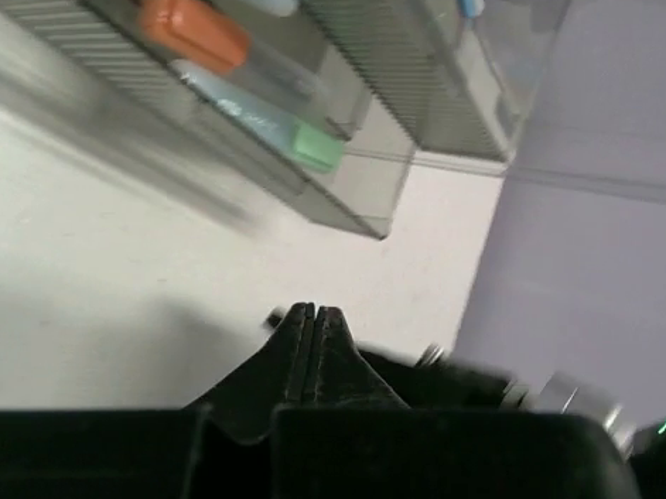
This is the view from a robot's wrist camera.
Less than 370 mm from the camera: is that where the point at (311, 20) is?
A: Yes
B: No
A: Yes

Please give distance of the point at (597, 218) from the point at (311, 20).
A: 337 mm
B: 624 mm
B: 624 mm

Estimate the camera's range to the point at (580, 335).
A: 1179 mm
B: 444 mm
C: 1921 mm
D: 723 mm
D: 723 mm

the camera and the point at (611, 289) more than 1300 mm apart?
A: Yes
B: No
B: No

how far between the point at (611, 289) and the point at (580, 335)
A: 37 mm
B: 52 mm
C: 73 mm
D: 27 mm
C: 73 mm

